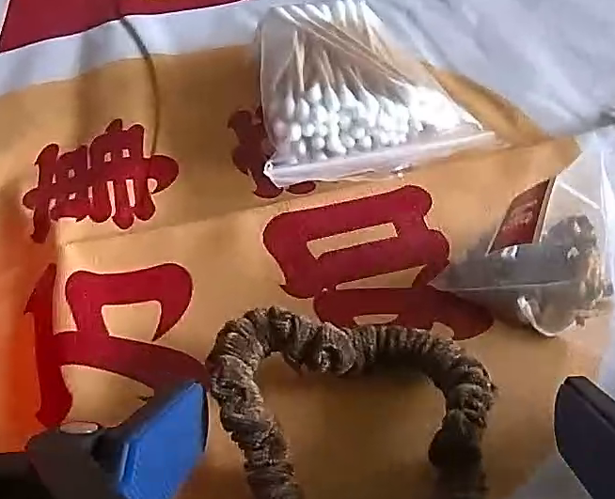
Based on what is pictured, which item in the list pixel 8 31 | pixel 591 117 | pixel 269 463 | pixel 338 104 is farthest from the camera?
pixel 8 31

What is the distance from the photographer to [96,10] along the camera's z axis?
324 mm

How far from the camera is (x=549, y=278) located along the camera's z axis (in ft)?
0.56

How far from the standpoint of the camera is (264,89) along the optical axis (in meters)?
0.23

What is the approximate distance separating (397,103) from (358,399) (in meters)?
0.11

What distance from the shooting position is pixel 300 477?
156 millimetres

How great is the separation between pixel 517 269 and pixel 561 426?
4.6cm

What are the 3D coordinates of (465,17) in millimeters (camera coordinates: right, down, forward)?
(70, -104, 299)

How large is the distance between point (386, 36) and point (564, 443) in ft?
0.60

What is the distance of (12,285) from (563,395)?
0.524ft

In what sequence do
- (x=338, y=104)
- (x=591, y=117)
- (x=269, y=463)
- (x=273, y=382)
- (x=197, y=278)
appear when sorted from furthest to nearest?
(x=591, y=117) > (x=338, y=104) > (x=197, y=278) > (x=273, y=382) > (x=269, y=463)

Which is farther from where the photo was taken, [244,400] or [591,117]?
[591,117]

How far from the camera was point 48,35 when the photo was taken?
31.2 centimetres

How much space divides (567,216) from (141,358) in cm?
11.6

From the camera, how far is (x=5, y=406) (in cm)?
17.5

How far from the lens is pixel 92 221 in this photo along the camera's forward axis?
0.712 ft

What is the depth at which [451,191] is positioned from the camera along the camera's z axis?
0.709 feet

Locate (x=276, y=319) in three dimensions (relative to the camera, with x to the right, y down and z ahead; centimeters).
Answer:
(-0.8, 1.7, 17.3)

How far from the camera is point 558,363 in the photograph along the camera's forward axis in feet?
0.57

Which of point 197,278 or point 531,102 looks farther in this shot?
point 531,102

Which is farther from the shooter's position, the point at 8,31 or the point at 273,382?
the point at 8,31

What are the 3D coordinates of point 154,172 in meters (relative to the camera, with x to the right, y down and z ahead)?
(-0.052, -0.026, 0.234)

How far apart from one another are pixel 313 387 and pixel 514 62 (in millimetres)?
170
